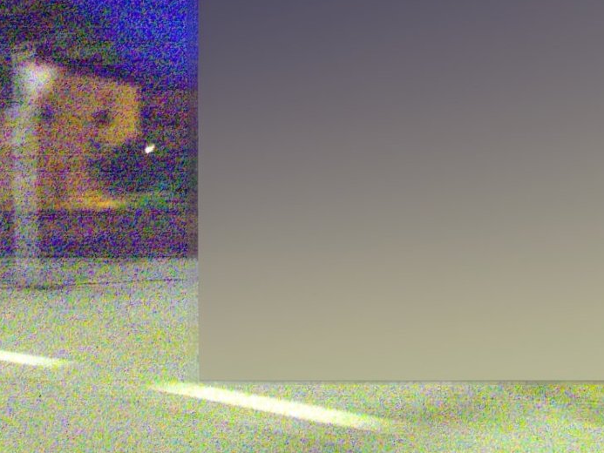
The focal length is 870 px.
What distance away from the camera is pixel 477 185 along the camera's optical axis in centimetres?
1488

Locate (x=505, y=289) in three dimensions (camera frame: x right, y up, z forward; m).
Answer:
(2.45, -0.73, 10.99)

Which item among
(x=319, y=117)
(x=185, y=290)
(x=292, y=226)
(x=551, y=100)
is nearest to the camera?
(x=185, y=290)

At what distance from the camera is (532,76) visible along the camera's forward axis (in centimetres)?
1818

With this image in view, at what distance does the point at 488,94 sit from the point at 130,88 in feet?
73.4

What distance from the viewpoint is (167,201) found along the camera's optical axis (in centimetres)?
1905

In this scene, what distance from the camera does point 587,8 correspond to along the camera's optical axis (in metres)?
17.7

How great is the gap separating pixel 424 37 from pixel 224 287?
9.14m

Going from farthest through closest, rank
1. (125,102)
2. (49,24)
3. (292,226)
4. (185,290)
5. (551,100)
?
(125,102) → (551,100) → (292,226) → (49,24) → (185,290)

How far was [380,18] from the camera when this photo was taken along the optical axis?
758 inches

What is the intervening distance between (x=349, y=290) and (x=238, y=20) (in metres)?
11.1

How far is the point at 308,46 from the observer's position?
19.9 metres

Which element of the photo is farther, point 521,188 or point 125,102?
point 125,102

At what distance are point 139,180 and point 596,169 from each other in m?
10.3

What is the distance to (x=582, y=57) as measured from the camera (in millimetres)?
17824

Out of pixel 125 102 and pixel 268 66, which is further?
pixel 125 102

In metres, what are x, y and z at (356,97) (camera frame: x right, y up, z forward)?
(1.18, 2.83, 19.60)

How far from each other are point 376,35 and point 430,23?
3.98ft

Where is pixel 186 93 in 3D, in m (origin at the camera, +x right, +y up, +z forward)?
(-7.85, 8.78, 58.02)

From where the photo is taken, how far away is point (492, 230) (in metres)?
15.2

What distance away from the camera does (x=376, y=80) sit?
19363 mm

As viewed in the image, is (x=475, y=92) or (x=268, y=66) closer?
(x=475, y=92)

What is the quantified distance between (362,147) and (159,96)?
41.0 meters
